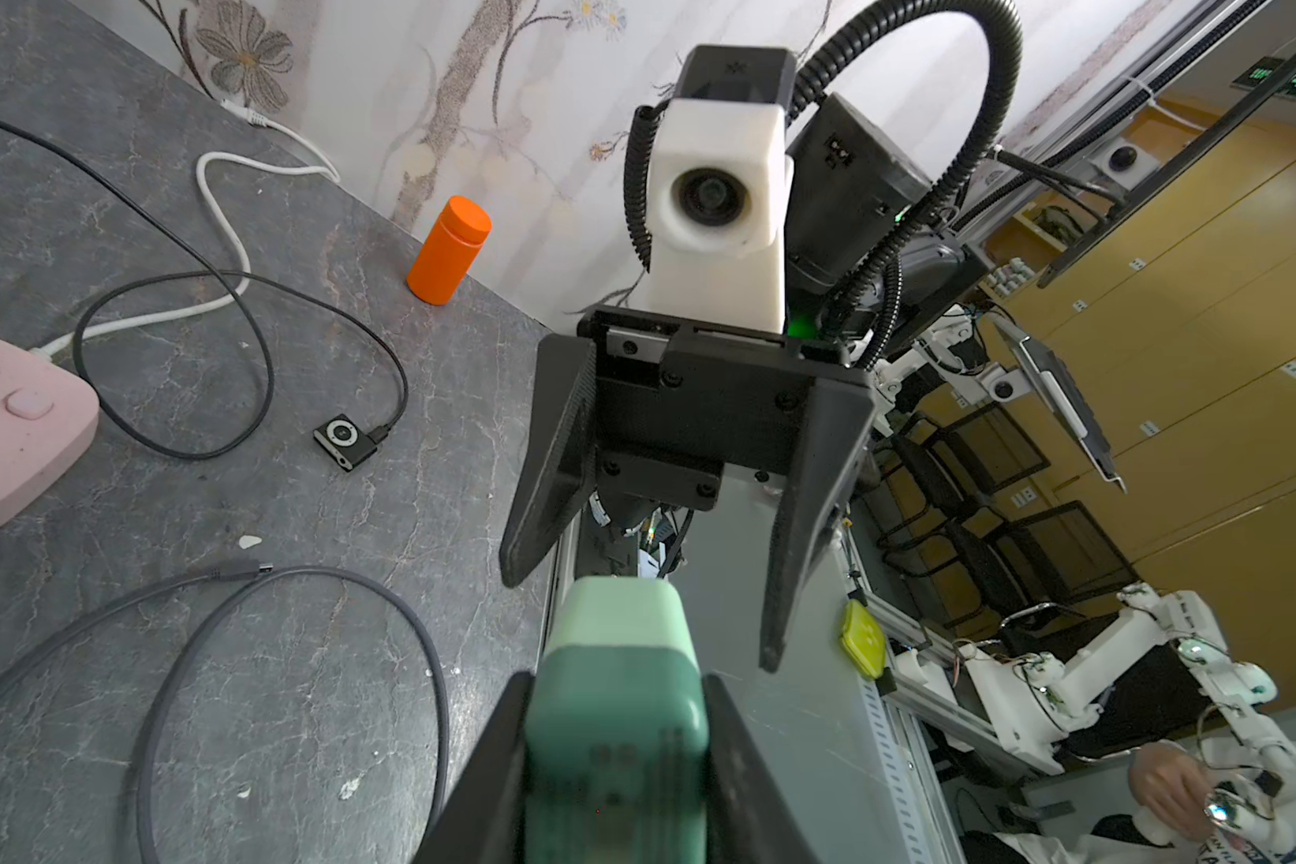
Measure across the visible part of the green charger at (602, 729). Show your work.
Physical size ≈ 2.7 cm
Edges: (524, 729), (707, 729)
Apparent size = 707 - 524 = 183 px
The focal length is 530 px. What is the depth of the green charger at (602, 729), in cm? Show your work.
Distance from the camera = focal length · physical size / apparent size = 530 · 2.7 / 183 = 7.8 cm
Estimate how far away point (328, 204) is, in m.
0.62
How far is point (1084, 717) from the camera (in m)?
0.82
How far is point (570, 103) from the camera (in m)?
0.67
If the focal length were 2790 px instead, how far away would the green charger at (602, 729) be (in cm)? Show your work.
Distance from the camera = focal length · physical size / apparent size = 2790 · 2.7 / 183 = 41.2 cm
